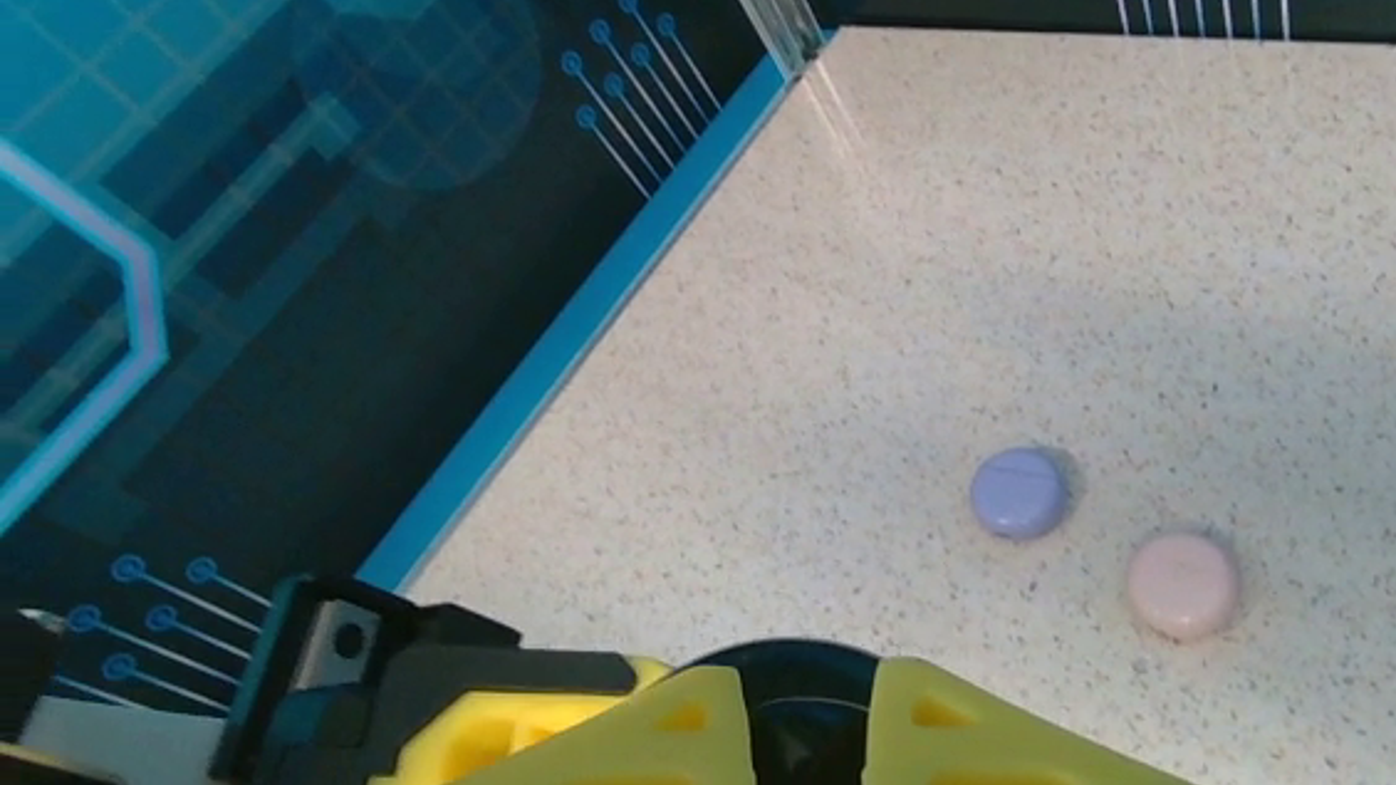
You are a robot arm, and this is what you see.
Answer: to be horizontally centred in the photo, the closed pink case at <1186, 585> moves left.
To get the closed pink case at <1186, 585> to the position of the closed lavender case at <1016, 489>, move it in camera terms 0.06 metres to the left, 0.03 metres up and 0.06 metres forward.
